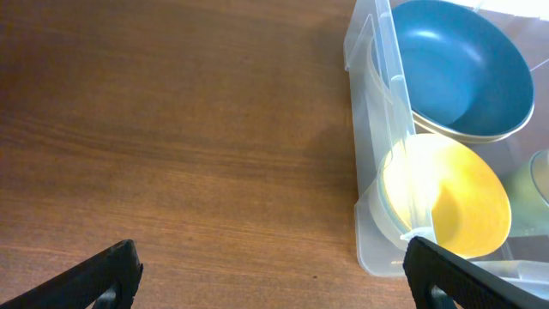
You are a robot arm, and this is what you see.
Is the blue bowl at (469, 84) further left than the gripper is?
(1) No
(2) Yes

1

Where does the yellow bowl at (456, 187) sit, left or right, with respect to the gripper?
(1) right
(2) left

1

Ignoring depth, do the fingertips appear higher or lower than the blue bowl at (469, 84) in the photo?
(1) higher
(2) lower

2

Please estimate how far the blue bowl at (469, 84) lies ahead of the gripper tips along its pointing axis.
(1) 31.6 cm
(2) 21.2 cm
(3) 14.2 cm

1

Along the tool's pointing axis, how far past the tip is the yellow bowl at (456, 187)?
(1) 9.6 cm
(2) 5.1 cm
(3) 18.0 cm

3

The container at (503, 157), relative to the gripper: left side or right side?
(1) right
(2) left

1

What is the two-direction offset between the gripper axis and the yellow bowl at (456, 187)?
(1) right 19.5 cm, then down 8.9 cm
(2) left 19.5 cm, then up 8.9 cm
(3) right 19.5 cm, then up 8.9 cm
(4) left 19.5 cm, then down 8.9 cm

1

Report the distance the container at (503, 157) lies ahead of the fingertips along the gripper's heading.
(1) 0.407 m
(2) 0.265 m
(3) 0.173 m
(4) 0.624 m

2

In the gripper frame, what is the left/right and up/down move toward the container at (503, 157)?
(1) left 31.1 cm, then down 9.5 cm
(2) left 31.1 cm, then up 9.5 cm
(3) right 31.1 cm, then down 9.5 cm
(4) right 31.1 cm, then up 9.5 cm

3

